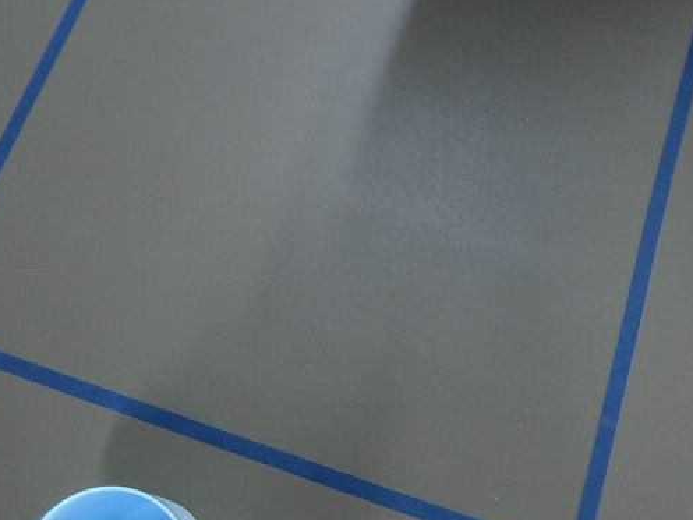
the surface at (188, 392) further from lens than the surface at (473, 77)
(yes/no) no
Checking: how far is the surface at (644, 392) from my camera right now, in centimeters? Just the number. 37.5
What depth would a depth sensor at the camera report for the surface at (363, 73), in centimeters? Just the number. 42.5
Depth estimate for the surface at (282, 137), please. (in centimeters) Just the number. 41.1
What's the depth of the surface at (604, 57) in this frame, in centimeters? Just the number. 43.3
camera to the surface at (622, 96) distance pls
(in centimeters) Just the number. 42.6
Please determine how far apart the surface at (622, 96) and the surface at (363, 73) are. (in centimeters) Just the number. 16.7
